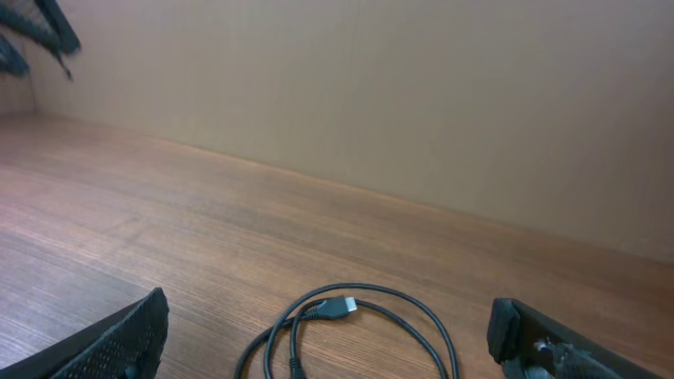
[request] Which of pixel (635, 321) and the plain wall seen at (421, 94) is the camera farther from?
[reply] The plain wall seen at (421, 94).
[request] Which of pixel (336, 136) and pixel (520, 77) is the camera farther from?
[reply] Pixel (336, 136).
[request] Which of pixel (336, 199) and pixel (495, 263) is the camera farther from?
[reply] Pixel (336, 199).
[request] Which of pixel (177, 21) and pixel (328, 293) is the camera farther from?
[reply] Pixel (177, 21).
